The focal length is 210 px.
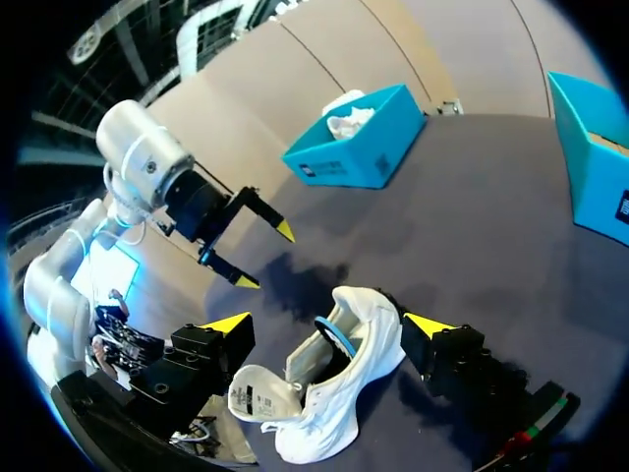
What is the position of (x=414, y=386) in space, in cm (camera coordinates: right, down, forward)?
(10.7, 18.1, 19.6)

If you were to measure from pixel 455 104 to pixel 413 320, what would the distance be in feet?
8.46

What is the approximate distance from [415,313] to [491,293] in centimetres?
11.1

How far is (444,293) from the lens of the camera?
0.798 ft

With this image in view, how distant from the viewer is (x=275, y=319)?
426 mm

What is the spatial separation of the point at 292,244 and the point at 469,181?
1.484ft

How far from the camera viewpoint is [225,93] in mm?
1244

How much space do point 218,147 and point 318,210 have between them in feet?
4.22

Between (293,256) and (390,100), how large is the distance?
0.46 meters

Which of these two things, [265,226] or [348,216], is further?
[265,226]

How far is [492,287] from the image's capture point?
200 mm

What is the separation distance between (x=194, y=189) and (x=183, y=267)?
1807mm

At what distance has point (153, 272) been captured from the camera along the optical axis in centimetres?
136.2

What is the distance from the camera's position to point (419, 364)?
3.22 inches

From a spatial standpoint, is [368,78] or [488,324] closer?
[488,324]

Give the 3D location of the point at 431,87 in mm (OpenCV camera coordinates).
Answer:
(1105, -1654, 1543)

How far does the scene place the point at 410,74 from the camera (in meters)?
1.46

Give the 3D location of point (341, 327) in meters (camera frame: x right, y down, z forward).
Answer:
(0.016, 0.108, 0.244)

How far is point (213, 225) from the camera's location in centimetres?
24.9

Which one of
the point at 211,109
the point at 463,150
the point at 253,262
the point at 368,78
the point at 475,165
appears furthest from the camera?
the point at 368,78

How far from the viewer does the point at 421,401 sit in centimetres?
17.8

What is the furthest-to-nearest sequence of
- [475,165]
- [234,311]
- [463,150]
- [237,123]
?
[237,123] → [234,311] → [463,150] → [475,165]

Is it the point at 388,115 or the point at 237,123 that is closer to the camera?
the point at 388,115
